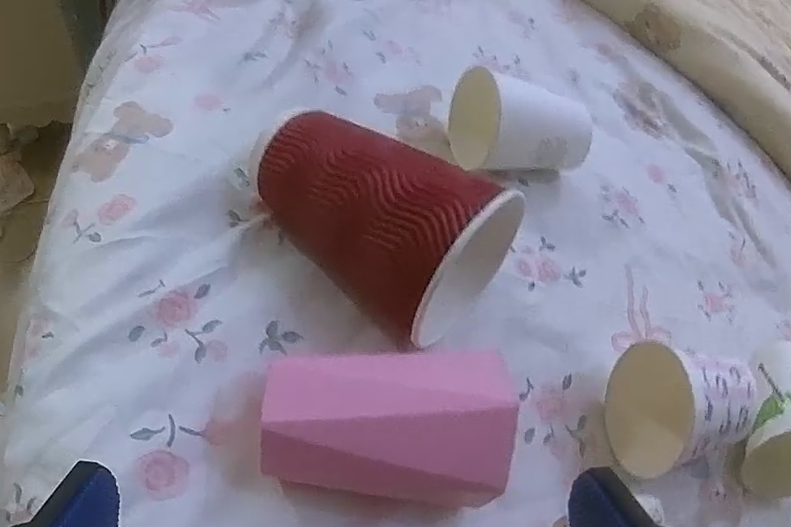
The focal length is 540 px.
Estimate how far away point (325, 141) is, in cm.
25.2
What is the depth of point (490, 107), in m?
0.297
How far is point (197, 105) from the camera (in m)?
0.311
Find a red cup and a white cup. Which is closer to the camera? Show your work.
Red cup: at (413, 235), depth ≈ 21.8 cm
White cup: at (504, 122), depth ≈ 29.0 cm
Depths: 21.8 < 29.0
Closer: red cup
